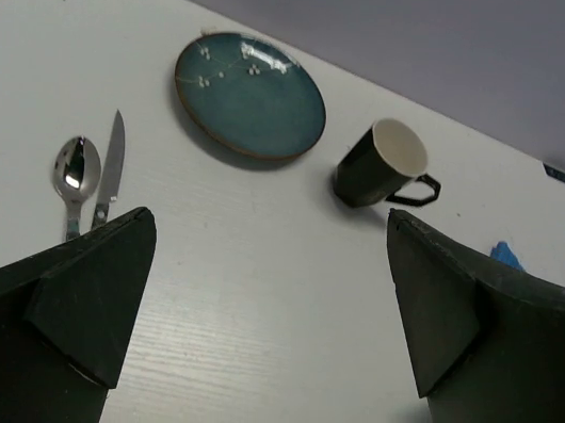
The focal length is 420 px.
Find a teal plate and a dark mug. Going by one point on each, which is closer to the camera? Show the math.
Teal plate: at (245, 92), depth: about 56.6 cm
Dark mug: at (388, 161), depth: about 46.5 cm
Compare the depths: 46.5 < 56.6
Answer: dark mug
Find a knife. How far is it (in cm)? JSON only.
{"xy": [111, 178], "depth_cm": 43.1}
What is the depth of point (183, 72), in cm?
51.9
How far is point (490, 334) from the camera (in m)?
0.074
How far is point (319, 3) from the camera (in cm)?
62.2
